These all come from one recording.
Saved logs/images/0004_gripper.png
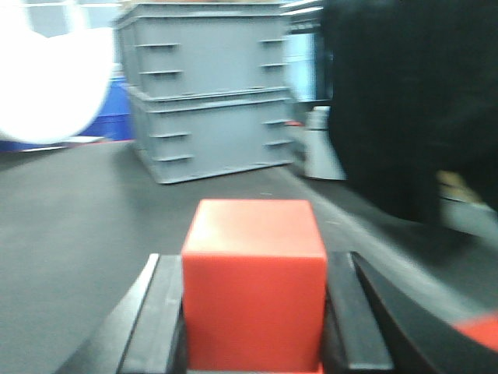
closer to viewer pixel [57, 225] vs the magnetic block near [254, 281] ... magnetic block near [254, 281]
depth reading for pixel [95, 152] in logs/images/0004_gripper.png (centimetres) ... 137.0
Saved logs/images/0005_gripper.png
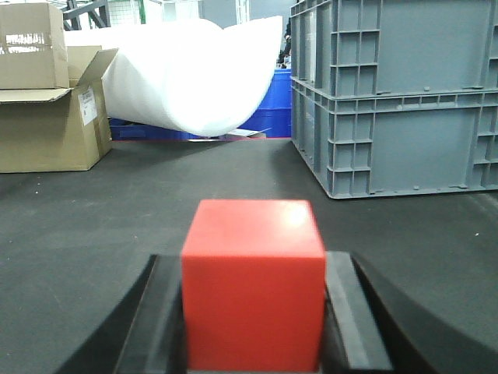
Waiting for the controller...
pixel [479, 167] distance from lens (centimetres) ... 84.9
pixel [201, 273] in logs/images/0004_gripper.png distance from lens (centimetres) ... 8.5
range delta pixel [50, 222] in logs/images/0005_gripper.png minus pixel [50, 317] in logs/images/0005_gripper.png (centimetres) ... 29.1
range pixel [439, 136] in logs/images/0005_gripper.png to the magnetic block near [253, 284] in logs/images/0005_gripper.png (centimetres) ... 84.6
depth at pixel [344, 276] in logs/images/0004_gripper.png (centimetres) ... 9.4
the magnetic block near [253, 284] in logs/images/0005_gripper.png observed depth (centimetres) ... 8.7
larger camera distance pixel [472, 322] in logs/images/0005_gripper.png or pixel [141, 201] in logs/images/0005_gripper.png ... pixel [141, 201] in logs/images/0005_gripper.png
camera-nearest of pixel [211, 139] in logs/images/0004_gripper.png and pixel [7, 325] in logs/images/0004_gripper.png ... pixel [7, 325] in logs/images/0004_gripper.png
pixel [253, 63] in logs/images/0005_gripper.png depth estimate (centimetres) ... 136.0
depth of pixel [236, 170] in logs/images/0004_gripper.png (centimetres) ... 107.9
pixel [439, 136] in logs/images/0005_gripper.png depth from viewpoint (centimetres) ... 82.4
